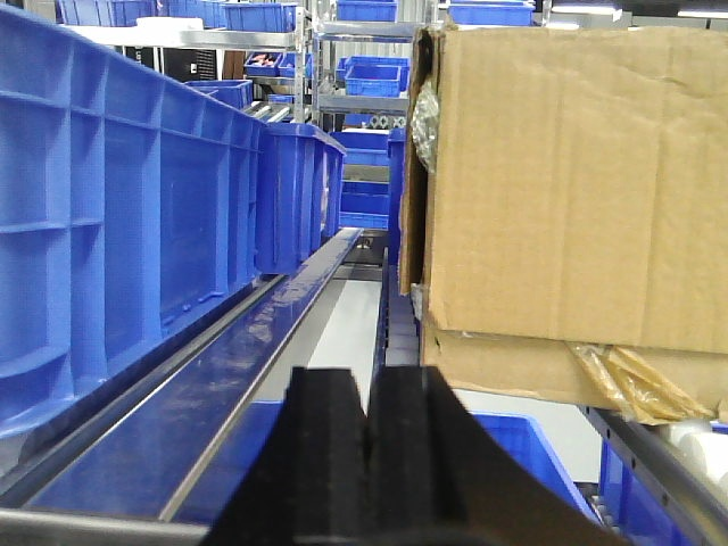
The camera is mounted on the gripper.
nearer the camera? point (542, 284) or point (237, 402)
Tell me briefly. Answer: Point (237, 402), by the look of it.
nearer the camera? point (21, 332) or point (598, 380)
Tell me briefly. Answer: Point (21, 332), by the look of it.
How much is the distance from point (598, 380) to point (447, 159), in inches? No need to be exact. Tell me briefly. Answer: About 5 in.
